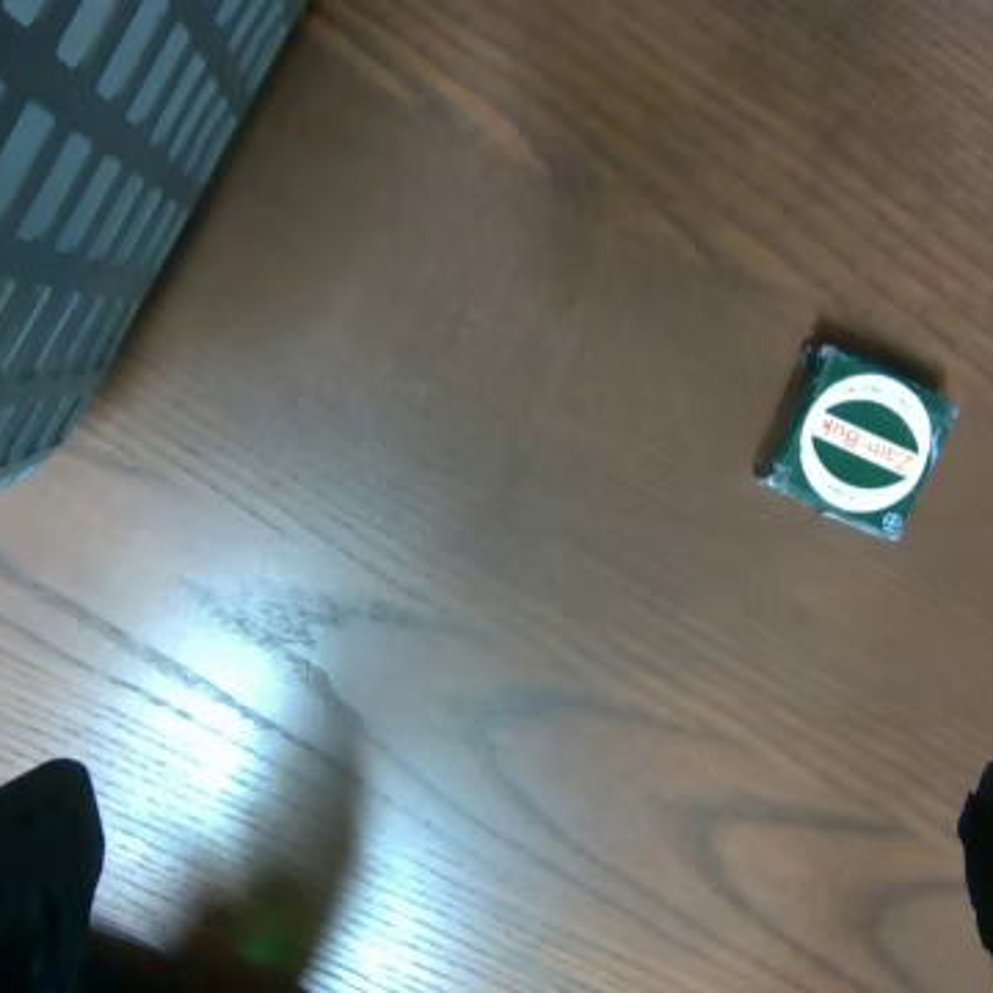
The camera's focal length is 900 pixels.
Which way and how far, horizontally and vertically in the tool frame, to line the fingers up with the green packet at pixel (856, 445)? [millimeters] It's 134 mm right and 68 mm down.
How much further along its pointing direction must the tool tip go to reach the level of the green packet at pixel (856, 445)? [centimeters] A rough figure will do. Around 26 cm to go.
